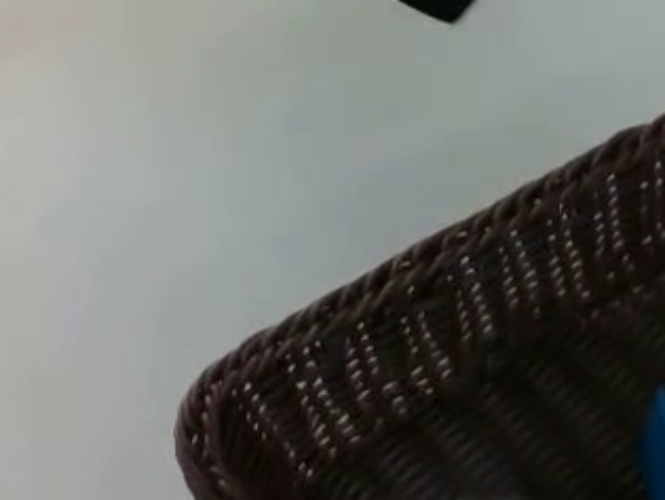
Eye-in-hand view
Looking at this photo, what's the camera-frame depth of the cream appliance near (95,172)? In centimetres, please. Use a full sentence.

I can't spot any cream appliance.

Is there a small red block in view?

no

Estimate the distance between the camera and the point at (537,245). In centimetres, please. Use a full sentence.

The estimated depth of the point at (537,245) from the camera is 51 cm.

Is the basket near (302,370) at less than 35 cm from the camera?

no

